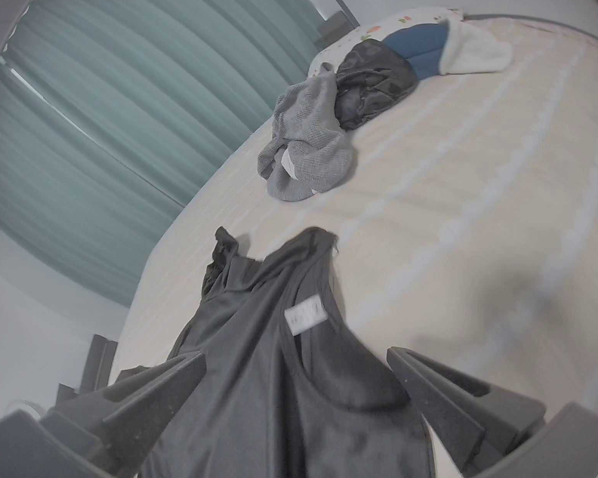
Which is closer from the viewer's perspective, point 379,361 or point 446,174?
point 379,361

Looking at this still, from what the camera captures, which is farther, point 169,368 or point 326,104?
point 326,104

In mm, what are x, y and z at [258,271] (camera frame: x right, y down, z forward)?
(-43, 34, 208)

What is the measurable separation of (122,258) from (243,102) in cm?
174.2

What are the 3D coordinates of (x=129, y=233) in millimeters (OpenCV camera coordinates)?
(-1473, -71, 1396)

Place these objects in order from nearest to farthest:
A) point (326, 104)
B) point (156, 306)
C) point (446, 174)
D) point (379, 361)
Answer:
point (379, 361), point (446, 174), point (326, 104), point (156, 306)

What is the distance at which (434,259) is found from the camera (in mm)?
130

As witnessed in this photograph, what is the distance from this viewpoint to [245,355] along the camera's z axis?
177 millimetres

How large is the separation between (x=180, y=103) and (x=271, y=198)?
4.233 ft

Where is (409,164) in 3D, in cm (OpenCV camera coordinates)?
(12.1, -8.2, 19.6)

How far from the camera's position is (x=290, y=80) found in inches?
45.37

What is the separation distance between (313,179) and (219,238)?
0.543ft

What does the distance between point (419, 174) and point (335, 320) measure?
0.535 ft

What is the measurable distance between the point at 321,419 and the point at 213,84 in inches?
61.59

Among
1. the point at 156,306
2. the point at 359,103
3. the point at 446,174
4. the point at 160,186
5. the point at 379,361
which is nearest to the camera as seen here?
the point at 379,361

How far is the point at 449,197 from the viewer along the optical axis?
0.147 m

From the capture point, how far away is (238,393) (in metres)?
0.160

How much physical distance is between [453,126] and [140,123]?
1.629 m

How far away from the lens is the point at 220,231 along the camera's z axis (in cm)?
29.7

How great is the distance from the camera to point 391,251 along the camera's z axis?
6.18 inches

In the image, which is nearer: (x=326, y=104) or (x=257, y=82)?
(x=326, y=104)

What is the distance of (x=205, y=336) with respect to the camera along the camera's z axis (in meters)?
0.241

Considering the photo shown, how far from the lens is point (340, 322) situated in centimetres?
14.5
